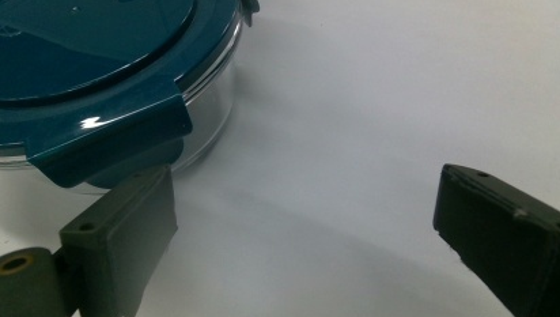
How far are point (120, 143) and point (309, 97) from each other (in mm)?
114

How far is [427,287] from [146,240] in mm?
112

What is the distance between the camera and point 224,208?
146 millimetres

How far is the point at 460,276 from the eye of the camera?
0.124m

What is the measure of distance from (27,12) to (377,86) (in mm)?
182

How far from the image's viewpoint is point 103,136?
0.093 m

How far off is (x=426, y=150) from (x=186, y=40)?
0.128m

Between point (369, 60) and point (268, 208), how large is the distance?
0.120m

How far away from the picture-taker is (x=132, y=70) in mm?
107

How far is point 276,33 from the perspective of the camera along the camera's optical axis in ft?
0.707

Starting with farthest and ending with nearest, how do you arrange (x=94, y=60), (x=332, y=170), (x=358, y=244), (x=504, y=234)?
1. (x=332, y=170)
2. (x=358, y=244)
3. (x=94, y=60)
4. (x=504, y=234)

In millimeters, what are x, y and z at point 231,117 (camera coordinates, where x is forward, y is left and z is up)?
(176, 29, 24)

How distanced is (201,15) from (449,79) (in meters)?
0.149

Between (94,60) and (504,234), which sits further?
(94,60)

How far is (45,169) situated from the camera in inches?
3.51

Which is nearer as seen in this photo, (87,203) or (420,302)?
(420,302)

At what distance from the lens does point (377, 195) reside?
14.5 cm

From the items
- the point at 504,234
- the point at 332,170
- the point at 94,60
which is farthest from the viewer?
the point at 332,170

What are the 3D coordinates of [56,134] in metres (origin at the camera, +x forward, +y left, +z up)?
(0.091, 0.070, 0.008)

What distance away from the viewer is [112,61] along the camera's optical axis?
0.108 meters

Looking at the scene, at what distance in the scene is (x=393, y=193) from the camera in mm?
145

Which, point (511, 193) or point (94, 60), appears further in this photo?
point (94, 60)

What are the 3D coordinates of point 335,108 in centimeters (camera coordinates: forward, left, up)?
(17.5, -3.2, 3.0)
